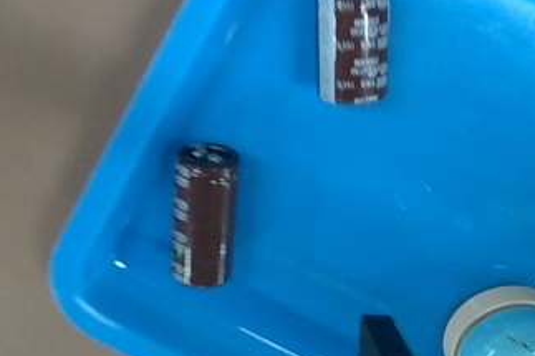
Width across the dark brown capacitor at 206,168, please. Report lengths in centimeters. Reply in plain English.

The dark brown capacitor at 206,168 is roughly 2.7 centimeters across.

how long the dark brown capacitor at 206,168 is? Report lengths in centimeters. Reply in plain English.

In real life, the dark brown capacitor at 206,168 is about 6.6 centimeters long.

